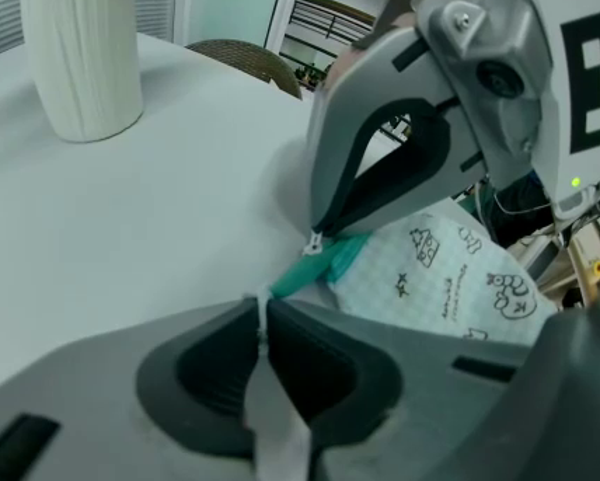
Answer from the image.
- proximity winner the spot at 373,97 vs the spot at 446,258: spot at 373,97
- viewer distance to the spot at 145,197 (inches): 4.5
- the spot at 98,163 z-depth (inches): 4.2
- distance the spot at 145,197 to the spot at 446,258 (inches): 8.4
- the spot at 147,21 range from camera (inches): 17.0
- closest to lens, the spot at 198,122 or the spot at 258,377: spot at 258,377
